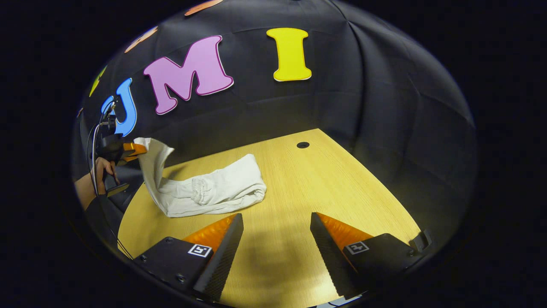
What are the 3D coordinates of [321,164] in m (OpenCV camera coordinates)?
(0.162, 0.029, 0.447)

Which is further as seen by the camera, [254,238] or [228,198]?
[228,198]

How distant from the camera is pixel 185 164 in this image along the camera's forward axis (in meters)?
0.651

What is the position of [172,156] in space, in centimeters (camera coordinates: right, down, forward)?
(-56.7, -0.7, 60.9)

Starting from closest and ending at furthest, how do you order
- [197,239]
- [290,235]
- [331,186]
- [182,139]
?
1. [197,239]
2. [290,235]
3. [331,186]
4. [182,139]

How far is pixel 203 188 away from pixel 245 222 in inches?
7.39

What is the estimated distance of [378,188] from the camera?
0.294 metres

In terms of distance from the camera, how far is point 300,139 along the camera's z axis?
2.084ft

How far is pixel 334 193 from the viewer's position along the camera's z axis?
33.2 cm

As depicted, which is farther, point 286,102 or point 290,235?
point 286,102

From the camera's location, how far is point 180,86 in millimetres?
371

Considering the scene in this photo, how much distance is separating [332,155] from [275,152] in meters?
0.235

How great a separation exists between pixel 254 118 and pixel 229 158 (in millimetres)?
237

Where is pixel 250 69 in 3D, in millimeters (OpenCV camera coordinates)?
(-90, -374, 409)

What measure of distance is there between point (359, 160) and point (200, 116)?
2.825 feet

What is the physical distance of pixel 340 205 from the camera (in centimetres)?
29.1

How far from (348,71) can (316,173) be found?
576 millimetres

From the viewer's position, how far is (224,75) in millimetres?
402

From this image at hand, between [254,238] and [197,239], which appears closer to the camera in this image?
[197,239]

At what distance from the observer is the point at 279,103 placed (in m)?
0.551

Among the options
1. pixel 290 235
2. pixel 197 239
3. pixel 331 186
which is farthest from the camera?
pixel 331 186

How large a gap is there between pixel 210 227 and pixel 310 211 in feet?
0.843

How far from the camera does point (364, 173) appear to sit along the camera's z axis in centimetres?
36.0
